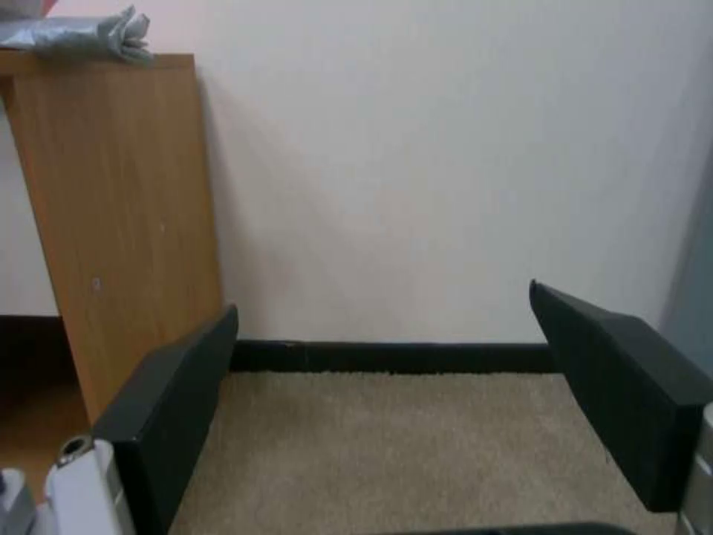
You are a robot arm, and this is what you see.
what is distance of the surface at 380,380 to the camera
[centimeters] It's roughly 72 centimeters from the lens.
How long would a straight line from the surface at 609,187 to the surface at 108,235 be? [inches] That's roughly 29 inches.
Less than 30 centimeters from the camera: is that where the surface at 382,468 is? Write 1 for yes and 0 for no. 0
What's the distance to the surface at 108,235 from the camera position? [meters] Somewhere near 0.37 meters.
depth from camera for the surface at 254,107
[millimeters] I'd estimate 588 millimeters.
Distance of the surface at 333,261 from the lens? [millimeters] Roughly 669 millimeters.
